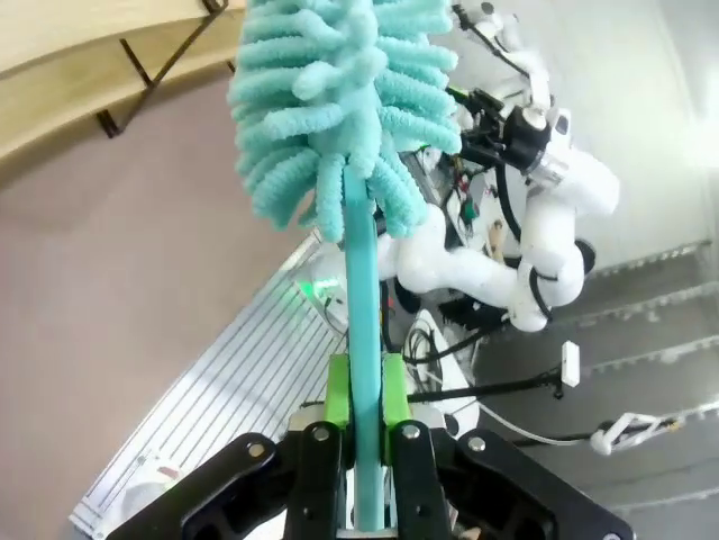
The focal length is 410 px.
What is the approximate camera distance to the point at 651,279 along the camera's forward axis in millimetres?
3094

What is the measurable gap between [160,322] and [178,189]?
0.859 ft

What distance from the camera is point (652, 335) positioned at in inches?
105.47

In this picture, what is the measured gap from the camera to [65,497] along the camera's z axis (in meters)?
0.421

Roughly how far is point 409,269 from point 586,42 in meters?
2.933

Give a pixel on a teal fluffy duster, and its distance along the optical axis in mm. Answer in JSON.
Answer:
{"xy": [338, 101], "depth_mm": 103}

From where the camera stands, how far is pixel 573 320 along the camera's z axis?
3336 millimetres

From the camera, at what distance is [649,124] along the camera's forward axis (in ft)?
8.714

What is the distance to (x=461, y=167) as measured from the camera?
2.427 m

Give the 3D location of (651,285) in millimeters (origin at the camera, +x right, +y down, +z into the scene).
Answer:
(2627, 81, 3049)

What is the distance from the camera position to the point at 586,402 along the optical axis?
265.8 cm

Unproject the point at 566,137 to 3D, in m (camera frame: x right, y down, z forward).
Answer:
(0.323, -0.217, 0.560)

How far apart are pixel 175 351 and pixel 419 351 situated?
886mm

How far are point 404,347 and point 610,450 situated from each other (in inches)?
32.64

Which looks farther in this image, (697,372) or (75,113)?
(697,372)

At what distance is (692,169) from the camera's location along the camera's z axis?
8.707 ft

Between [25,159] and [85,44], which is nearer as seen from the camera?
[85,44]

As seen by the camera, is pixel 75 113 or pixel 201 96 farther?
pixel 201 96
